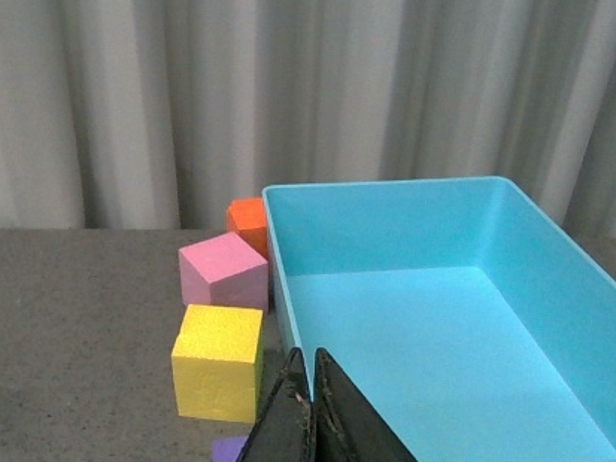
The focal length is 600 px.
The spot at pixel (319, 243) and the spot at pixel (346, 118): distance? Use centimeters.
Around 15.6 centimetres.
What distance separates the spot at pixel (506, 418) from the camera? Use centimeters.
Around 46.7 centimetres.
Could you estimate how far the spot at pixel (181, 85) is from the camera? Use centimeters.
Around 63.9 centimetres.
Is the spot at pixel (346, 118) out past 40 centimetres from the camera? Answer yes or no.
Yes.
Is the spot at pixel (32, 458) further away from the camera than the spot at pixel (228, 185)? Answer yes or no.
No.
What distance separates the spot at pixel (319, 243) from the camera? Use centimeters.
Around 60.4 centimetres.
